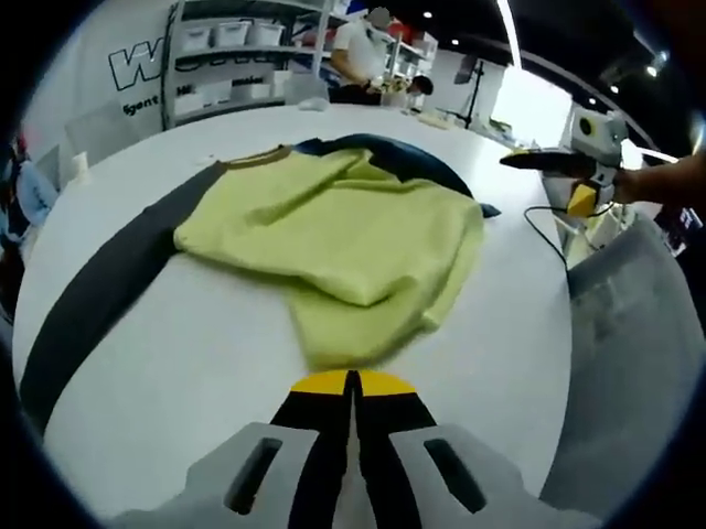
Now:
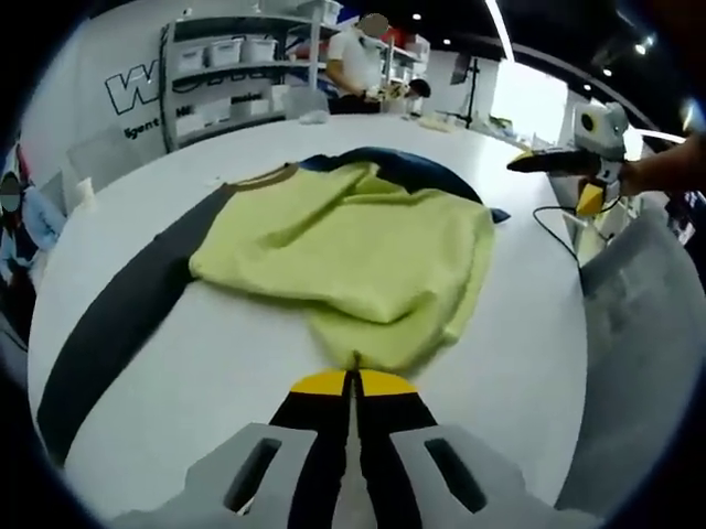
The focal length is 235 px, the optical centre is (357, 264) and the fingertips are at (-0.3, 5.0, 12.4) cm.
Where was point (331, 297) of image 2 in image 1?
[312, 274]
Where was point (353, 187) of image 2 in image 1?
[344, 172]
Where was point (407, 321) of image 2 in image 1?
[386, 304]
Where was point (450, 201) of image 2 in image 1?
[441, 192]
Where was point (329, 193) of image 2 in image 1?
[320, 176]
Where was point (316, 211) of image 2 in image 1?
[305, 192]
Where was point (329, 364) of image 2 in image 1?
[304, 342]
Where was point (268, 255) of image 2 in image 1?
[254, 231]
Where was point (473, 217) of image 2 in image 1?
[463, 210]
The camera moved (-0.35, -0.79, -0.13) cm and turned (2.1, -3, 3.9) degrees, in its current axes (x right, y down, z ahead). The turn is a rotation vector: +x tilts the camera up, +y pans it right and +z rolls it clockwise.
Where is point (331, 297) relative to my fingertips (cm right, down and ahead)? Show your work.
In image 1: (312, 274)
Lens distortion: small
Without the rotation = (312, 274) rotated by (-2.1, 3, -3.9) degrees = (326, 285)
Parallax in y = 285 - 297 = -12 px
Pixels from centre = 285 - 264 = 21 px
Depth = (focal length * move down - pixels from centre * move ahead) / parallax = (235 * (-0.79) - 21 * (-0.13)) / (-12) = (-185.65 - (-2.73)) / (-12) = -182.92 / (-12) = 15.2 cm
Right of the camera = (x - centre x) * depth / focal length = (331 - 357) * 15.2 / 235 = -1.7 cm
Down from the camera = (y - centre y) * depth / focal length = (297 - 264) * 15.2 / 235 = 2.1 cm
From the fingertips = (right, down, depth) - fingertips = (-1.7, 2.1, 15.2) - (-0.3, 5.0, 12.4) = (-1.4, -2.9, 2.8) cm
Would closing now pinch that exact spot? no
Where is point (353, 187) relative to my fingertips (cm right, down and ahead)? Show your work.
In image 1: (344, 172)
Lens distortion: small
Without the rotation = (344, 172) rotated by (-2.1, 3, -3.9) degrees = (351, 183)
Parallax in y = 183 - 187 = -4 px, too small to triangulate
Estimated depth ~ 29.6 cm
Right of the camera ~ -0.5 cm
Down from the camera ~ -10.0 cm
From the fingertips = (right, down, depth) - fingertips = (-0.5, -10.0, 29.6) - (-0.3, 5.0, 12.4) = (-0.2, -15.0, 17.2) cm
Would closing now pinch that exact spot? no
